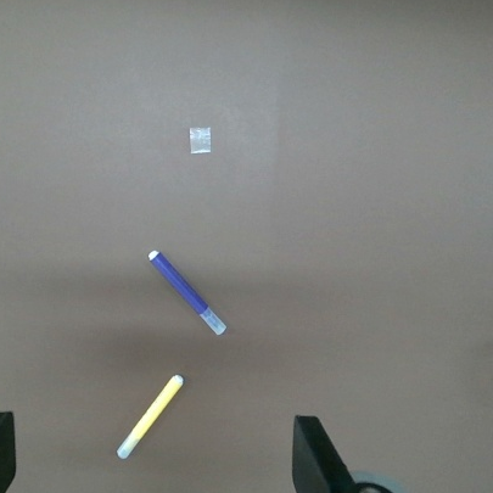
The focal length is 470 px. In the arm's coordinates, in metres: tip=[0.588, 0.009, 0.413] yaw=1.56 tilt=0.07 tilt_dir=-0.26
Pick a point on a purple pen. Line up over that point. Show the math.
Purple pen: pixel (161, 263)
Spot straight below the gripper: (182, 245)
Gap right in the image ≈ -0.027 m
Gap up in the image ≈ -0.021 m
Image right, in the arm's axes = (cos(yaw), sin(yaw)) = (cos(1.56), sin(1.56)) = (0.011, 1.000)
Image up, in the arm's axes = (-sin(yaw), cos(yaw)) = (-1.000, 0.011)
Move = gap right * image right + gap up * image up = -0.027 * (0.011, 1.000) + (-0.021) * (-1.000, 0.011) = (0.021, -0.027) m
New position = tip + move = (0.588, 0.009) + (0.021, -0.027) = (0.609, -0.018) m
Length of the move = sqrt(0.021^2 + (-0.027)^2) = 0.034 m
Lined up to begin with (within 0.02 m)? 0.034 >= 0.02, so no
